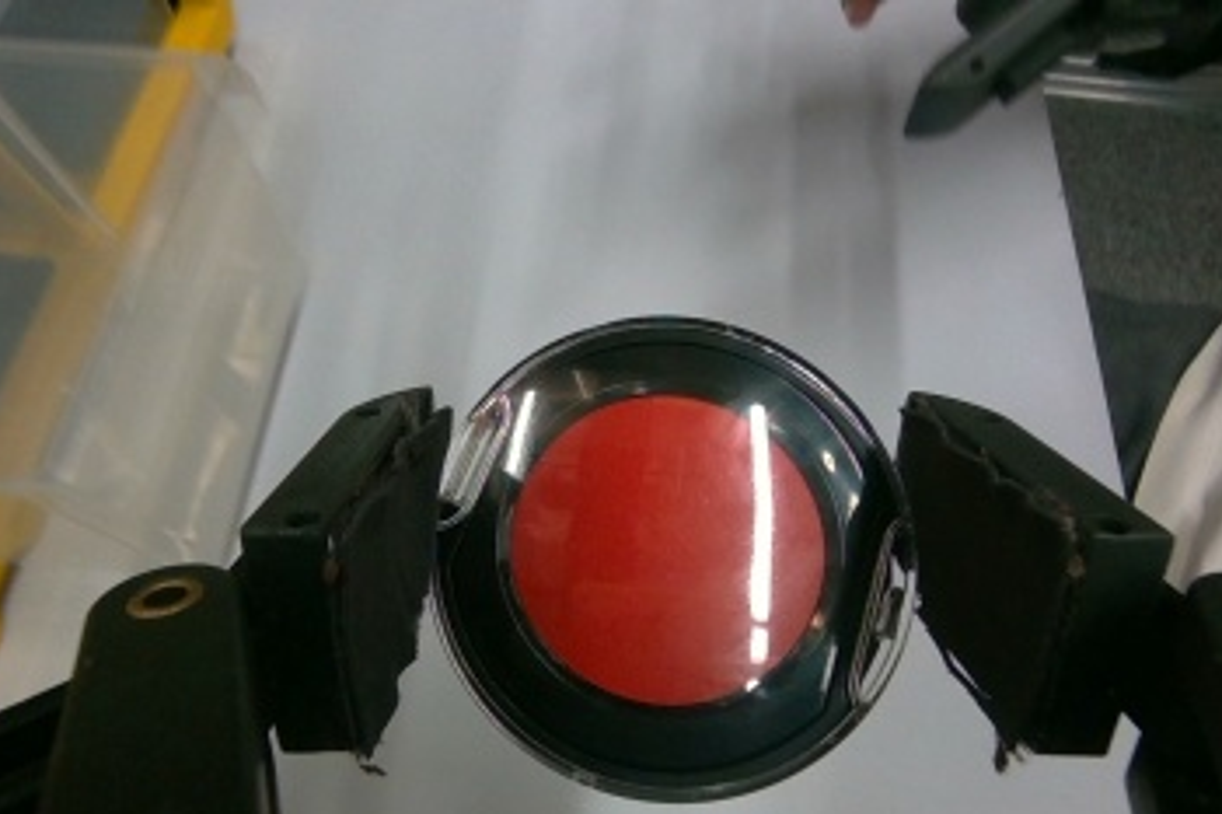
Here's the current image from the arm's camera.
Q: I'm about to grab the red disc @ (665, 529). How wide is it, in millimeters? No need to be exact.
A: 33 mm.
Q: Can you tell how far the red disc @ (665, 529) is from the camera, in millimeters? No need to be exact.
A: 82 mm.
